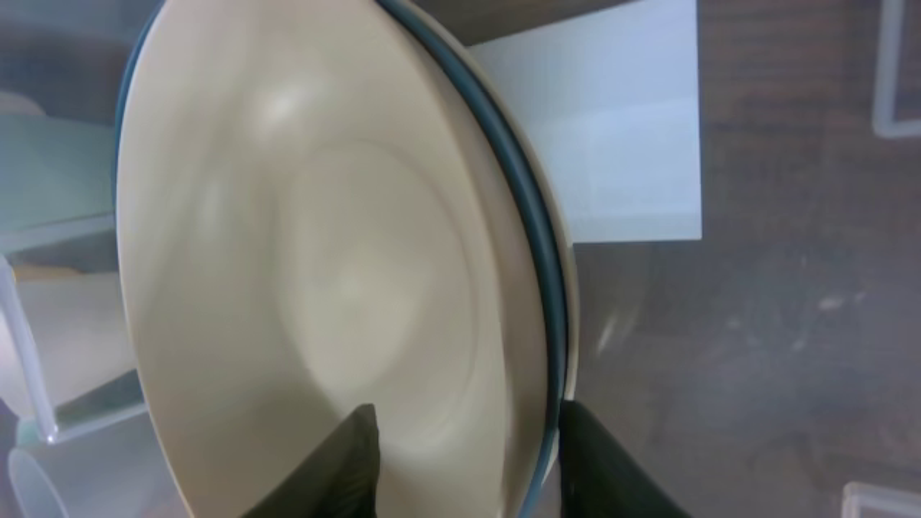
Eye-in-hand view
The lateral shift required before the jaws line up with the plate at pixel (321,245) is fifty-seven millimetres to the left.
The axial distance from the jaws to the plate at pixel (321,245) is one hundred nine millimetres.
